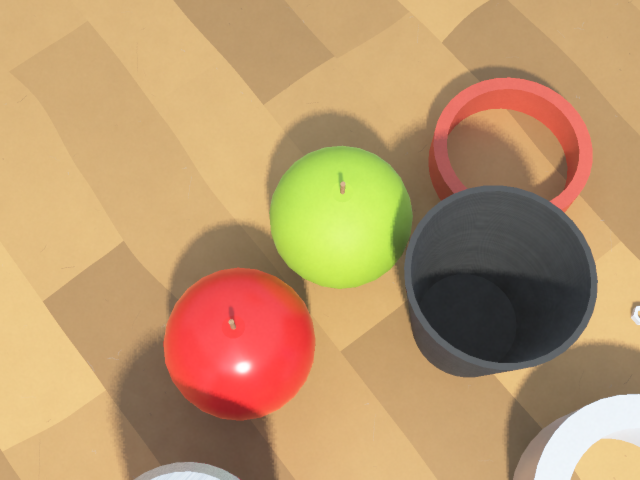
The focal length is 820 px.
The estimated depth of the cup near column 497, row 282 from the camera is 45.8 cm.
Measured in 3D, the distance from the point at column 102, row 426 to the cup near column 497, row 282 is 23.1 cm.
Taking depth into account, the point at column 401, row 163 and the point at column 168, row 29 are 17.4 cm apart.
